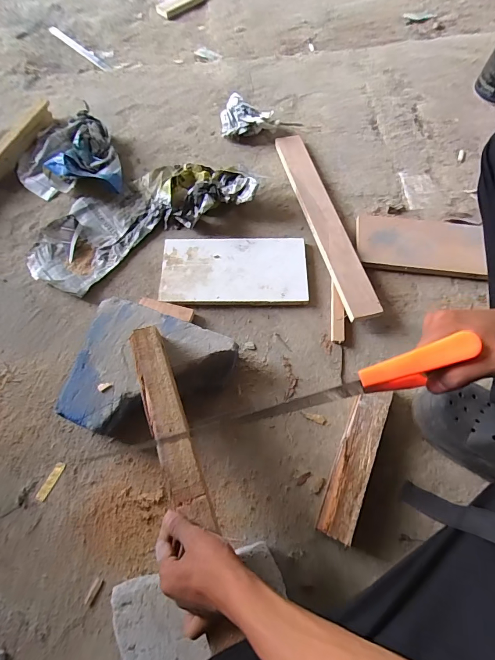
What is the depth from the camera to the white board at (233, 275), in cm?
65.8
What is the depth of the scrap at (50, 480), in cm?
53.8
